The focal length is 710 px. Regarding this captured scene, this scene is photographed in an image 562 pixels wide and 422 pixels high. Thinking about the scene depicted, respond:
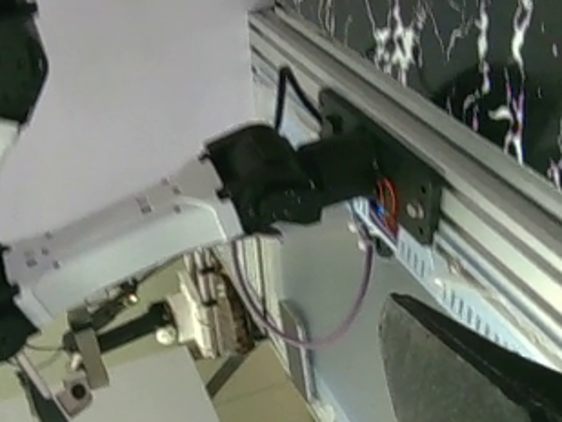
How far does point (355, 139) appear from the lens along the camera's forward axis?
0.643m

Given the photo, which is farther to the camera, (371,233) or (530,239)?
(371,233)

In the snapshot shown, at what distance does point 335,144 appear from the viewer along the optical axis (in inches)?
25.18

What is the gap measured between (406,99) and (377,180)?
0.086m

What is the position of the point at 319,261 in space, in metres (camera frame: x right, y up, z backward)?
(0.045, -0.061, -0.883)

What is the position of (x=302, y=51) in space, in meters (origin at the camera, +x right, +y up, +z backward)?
(0.022, 0.167, -0.754)

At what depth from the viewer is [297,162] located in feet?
2.007

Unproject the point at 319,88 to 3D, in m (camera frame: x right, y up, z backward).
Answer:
(0.038, 0.126, -0.737)

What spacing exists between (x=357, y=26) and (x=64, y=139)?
1.354 feet

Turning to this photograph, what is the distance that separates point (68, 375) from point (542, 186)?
2.705ft

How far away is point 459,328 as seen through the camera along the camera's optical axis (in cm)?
12.0

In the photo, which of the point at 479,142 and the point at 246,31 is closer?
the point at 479,142

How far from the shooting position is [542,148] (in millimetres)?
456

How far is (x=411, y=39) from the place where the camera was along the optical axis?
55.7 centimetres

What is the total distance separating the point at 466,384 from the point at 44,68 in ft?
1.227

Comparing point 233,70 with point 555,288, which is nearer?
point 555,288

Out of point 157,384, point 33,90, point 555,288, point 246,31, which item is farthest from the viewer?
point 157,384

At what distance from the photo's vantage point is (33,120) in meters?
0.832

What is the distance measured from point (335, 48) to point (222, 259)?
0.859 metres

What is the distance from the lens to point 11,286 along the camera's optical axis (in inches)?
21.78

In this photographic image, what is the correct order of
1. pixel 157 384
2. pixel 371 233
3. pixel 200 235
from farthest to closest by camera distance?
pixel 157 384 → pixel 371 233 → pixel 200 235

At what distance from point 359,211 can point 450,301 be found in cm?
15.4

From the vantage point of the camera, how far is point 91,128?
2.854 feet
